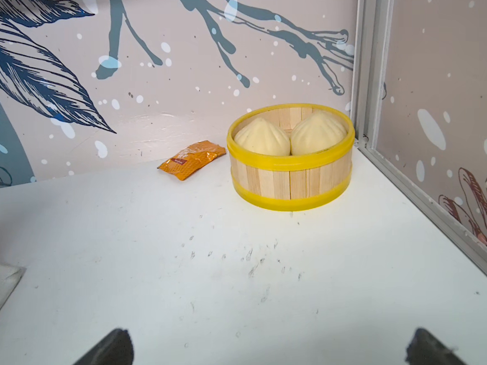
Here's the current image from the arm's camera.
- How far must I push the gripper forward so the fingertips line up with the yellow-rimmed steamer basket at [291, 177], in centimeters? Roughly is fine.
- 22 centimeters
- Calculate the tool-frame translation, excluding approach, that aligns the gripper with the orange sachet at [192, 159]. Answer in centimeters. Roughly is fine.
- left by 12 centimeters / down by 8 centimeters
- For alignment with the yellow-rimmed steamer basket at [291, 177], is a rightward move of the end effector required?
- yes
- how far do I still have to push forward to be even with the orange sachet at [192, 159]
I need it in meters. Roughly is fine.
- 0.34 meters
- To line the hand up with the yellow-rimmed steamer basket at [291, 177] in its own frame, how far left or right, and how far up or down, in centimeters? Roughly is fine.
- right by 3 centimeters / down by 5 centimeters
